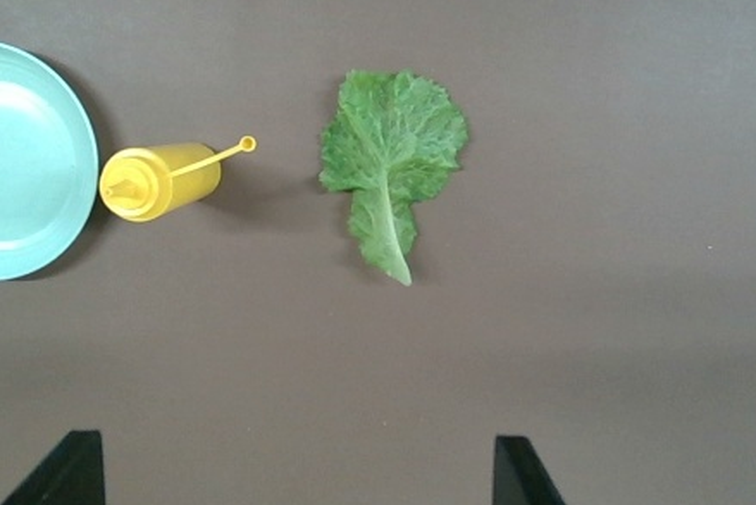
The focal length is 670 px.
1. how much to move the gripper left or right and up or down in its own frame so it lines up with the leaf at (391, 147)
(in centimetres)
4.9cm right and 6.5cm up
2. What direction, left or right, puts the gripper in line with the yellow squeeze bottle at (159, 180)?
Left
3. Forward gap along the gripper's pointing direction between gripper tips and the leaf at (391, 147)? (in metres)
0.381m
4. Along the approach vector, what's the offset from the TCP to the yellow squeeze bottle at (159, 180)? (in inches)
10.3in
